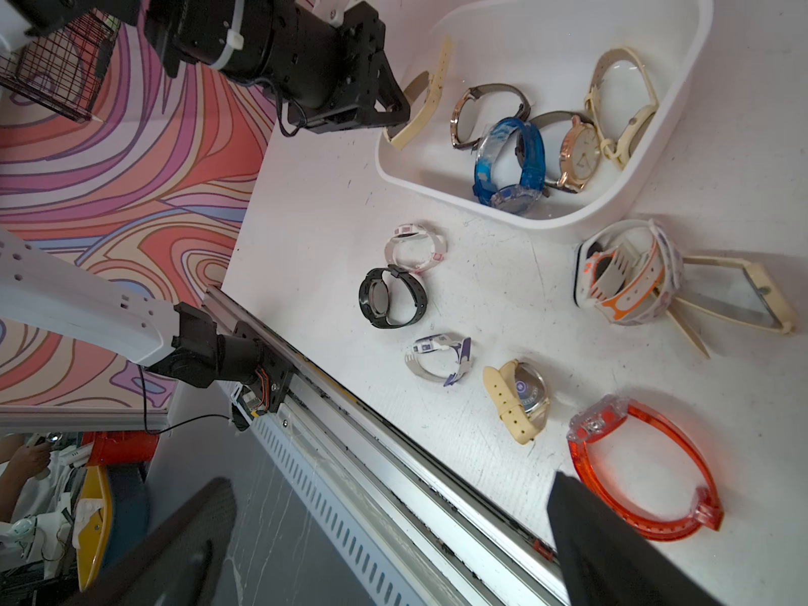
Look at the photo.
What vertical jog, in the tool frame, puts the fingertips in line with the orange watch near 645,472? down: 9.8cm
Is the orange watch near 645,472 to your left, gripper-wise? no
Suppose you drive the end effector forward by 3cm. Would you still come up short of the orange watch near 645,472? yes
